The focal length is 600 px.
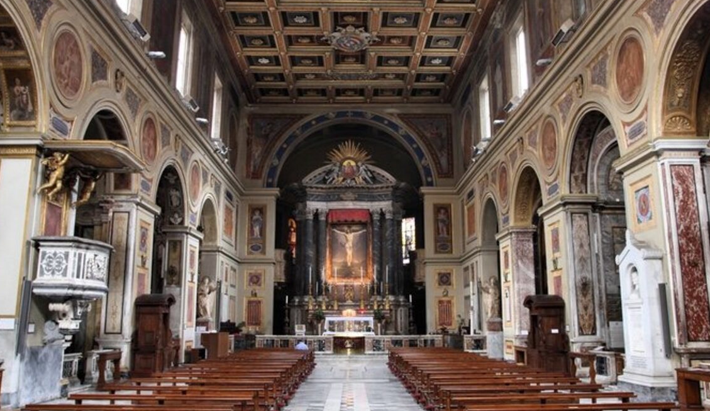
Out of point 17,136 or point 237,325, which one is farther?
point 237,325

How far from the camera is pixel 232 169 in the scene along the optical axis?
2367cm

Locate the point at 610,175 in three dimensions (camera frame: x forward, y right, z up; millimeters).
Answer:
(13413, 5672, 670)

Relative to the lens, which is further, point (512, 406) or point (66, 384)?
point (66, 384)

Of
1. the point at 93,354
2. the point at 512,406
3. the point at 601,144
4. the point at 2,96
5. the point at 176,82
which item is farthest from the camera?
the point at 176,82

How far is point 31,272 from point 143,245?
4556 mm

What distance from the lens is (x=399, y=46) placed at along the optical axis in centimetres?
2087

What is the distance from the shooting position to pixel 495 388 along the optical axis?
7.26 metres

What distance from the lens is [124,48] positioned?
1204cm

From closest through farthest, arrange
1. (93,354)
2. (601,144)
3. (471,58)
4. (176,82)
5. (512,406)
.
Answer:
(512,406), (93,354), (601,144), (176,82), (471,58)

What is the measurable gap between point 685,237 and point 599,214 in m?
4.29

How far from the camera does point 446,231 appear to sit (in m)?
24.6

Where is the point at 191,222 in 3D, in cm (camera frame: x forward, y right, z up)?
(1673, -452, -47)

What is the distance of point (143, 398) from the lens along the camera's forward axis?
6.31m

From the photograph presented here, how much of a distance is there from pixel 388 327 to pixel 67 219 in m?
17.7

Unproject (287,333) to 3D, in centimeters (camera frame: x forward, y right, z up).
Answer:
(2570, -287, -546)

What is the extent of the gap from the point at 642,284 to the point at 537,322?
4500 millimetres

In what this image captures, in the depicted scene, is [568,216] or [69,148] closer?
[69,148]

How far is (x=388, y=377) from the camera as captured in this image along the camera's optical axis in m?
14.1

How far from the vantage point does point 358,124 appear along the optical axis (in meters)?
28.0

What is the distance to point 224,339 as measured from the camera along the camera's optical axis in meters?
17.4

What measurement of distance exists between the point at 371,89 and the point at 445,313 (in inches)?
371

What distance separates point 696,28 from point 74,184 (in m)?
9.56
